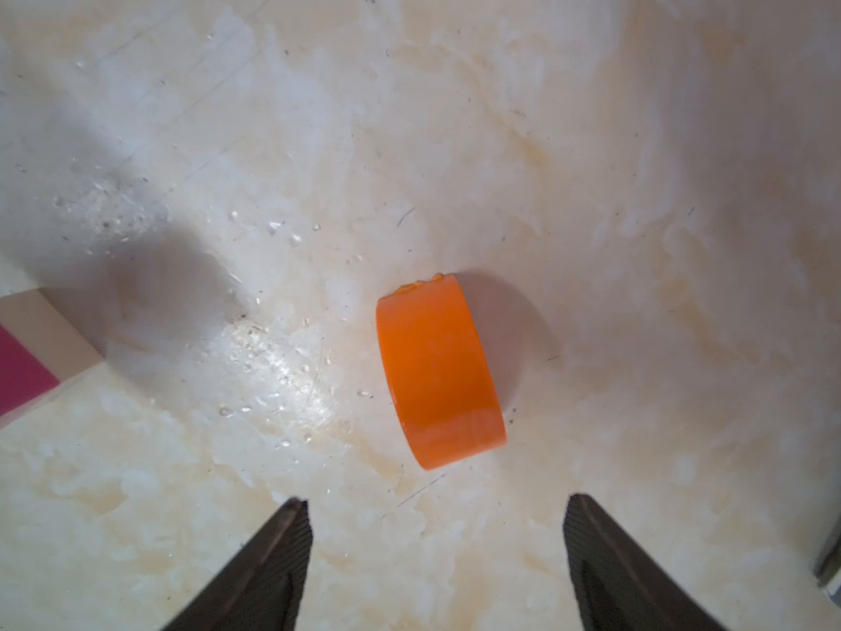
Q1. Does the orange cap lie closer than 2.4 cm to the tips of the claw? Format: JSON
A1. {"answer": false}

